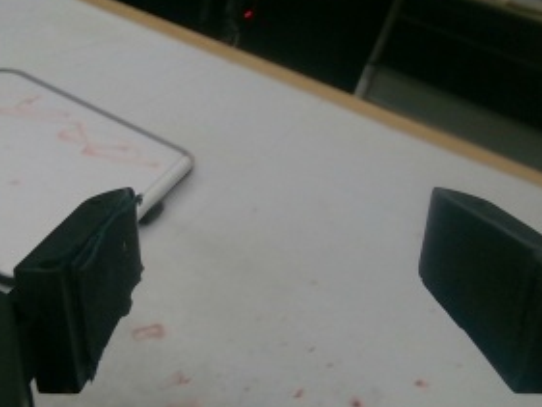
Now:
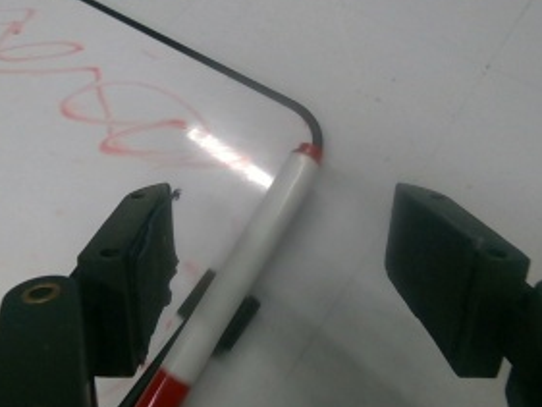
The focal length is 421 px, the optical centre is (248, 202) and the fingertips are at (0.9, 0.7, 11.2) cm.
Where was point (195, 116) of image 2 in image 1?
[133, 147]
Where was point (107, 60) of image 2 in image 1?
[84, 121]
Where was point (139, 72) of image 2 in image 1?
[103, 128]
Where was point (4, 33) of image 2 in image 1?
[21, 102]
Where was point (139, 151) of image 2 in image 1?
[105, 155]
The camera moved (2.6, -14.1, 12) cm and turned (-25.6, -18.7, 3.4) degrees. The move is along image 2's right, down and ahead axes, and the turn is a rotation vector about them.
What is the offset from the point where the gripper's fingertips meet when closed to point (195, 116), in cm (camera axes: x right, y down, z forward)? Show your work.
Same point in image 1: (133, 147)
Lens distortion: small
Without the rotation = (133, 147) rotated by (25.6, 18.7, -3.4) degrees = (258, -62)
Parallax in y = -62 - 116 = -178 px
Pixels from centre = -62 - 202 = -264 px
Depth = (focal length · move down - pixels from centre · move ahead) / parallax = (421 · (-14.1) - (-264) · 12) / (-178) = (-5936.1 - (-3168)) / (-178) = -2768.1 / (-178) = 15.6 cm
Right of the camera = (x - centre x) · depth / focal length = (195 - 248) · 15.6 / 421 = -2.0 cm
Down from the camera = (y - centre y) · depth / focal length = (116 - 202) · 15.6 / 421 = -3.2 cm
Offset = (right, down, depth) - fingertips = (-2.0, -3.2, 15.6) - (0.9, 0.7, 11.2) = (-2.9, -3.9, 4.4) cm
Between the fingers? no
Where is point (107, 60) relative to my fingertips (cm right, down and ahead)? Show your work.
Same point in image 1: (84, 121)
Lens distortion: small
Without the rotation = (84, 121) rotated by (25.6, 18.7, -3.4) degrees = (203, -86)
Parallax in y = -86 - 60 = -146 px
Pixels from centre = -86 - 202 = -288 px
Depth = (focal length · move down - pixels from centre · move ahead) / parallax = (421 · (-14.1) - (-288) · 12) / (-146) = (-5936.1 - (-3456)) / (-146) = -2480.1 / (-146) = 17.0 cm
Right of the camera = (x - centre x) · depth / focal length = (107 - 248) · 17.0 / 421 = -5.7 cm
Down from the camera = (y - centre y) · depth / focal length = (60 - 202) · 17.0 / 421 = -5.7 cm
Offset = (right, down, depth) - fingertips = (-5.7, -5.7, 17.0) - (0.9, 0.7, 11.2) = (-6.6, -6.4, 5.8) cm
Between the fingers? no
